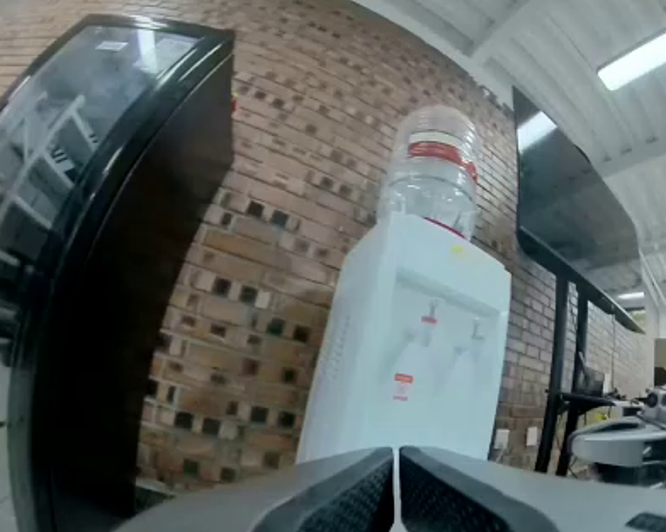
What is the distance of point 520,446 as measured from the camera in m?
0.810

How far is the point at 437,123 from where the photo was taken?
617mm

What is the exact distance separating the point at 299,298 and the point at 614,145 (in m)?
3.545

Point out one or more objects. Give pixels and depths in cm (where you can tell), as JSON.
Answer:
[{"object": "black glass-fronted cabinet", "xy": [62, 277]}, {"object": "brick wall", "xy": [265, 259], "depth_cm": 74.6}, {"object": "clear bottle", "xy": [432, 172]}]

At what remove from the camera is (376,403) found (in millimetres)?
350

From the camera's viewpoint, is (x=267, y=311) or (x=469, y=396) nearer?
(x=469, y=396)

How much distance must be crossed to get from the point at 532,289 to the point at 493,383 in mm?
1035

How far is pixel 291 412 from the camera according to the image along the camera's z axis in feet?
2.106

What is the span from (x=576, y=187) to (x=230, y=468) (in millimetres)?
1589

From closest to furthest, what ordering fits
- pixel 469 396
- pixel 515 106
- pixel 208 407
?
pixel 469 396 < pixel 208 407 < pixel 515 106

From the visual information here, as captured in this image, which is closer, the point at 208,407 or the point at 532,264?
the point at 208,407

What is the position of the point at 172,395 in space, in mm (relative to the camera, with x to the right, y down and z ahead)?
(-428, 306, 584)

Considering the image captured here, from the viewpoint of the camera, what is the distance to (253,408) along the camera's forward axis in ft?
2.041

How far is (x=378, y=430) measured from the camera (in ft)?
1.112

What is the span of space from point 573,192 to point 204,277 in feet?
4.348

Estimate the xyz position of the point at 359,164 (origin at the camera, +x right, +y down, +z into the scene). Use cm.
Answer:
(8.5, -37.3, 93.1)

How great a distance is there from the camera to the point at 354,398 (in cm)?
33.0

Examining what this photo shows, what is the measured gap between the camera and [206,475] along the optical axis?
0.537 meters
